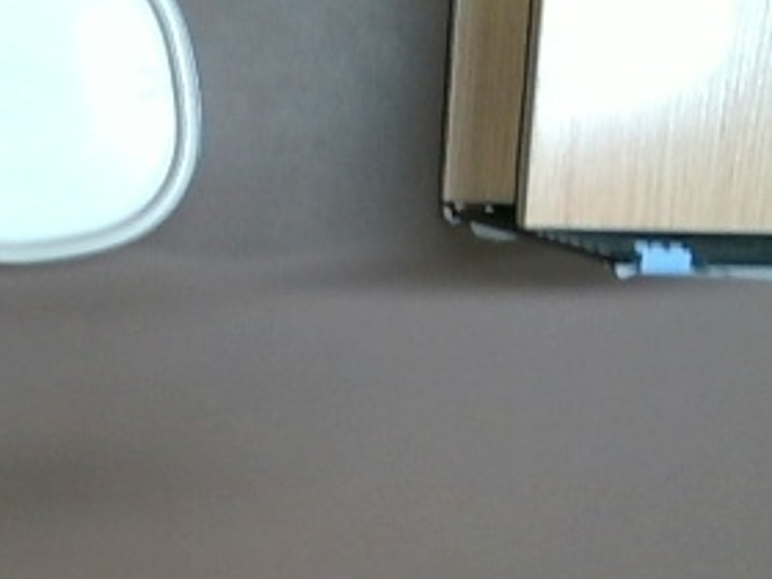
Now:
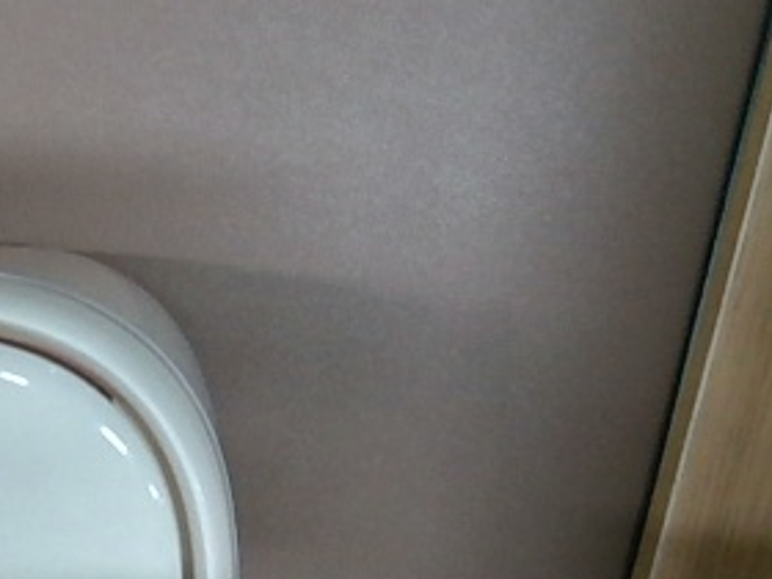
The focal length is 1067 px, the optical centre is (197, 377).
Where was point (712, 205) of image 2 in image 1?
out of view
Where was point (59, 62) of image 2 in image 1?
out of view
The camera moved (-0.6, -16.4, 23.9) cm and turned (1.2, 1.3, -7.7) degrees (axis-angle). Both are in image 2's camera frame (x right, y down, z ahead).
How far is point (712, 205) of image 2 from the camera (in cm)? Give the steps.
Same point in image 1: out of view, so can't triangulate
Estimated depth ≈ 31.2 cm
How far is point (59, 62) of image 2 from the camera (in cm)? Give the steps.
Same point in image 1: out of view, so can't triangulate
Estimated depth ≈ 30.6 cm
